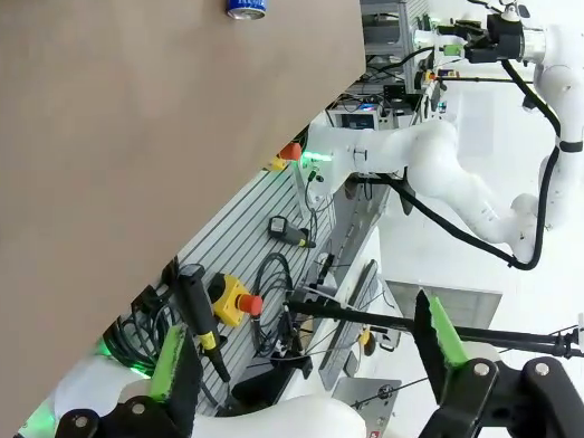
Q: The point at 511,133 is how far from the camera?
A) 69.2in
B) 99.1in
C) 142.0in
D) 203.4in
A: C
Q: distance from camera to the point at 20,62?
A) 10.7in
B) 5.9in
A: A
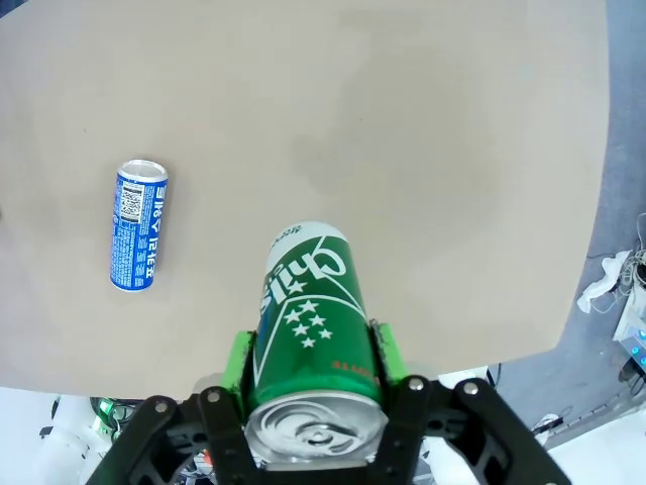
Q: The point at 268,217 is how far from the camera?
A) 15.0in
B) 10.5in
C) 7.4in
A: A
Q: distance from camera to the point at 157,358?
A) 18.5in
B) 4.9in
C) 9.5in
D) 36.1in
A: A
